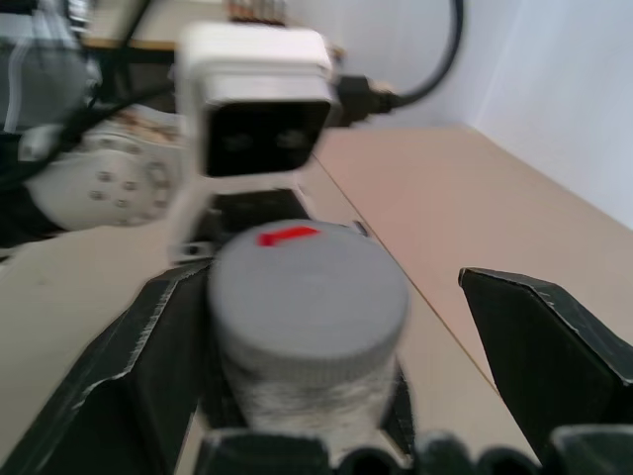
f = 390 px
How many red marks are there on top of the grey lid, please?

Just one.

Which of these two is further from the camera: the surface at <281, 297>, the surface at <312, 72>?

surface at <312, 72>

i need the depth for the surface at <305, 112>
Answer in cm. Digits only.

11.6

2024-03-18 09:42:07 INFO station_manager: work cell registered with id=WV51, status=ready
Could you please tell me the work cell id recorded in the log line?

The work cell id in the log line is WV51.

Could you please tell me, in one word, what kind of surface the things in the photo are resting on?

Table

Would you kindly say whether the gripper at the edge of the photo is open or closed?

It is open.

Which would the camera see as farther away: the lid at <308, 289> or the surface at <98, 201>?

surface at <98, 201>

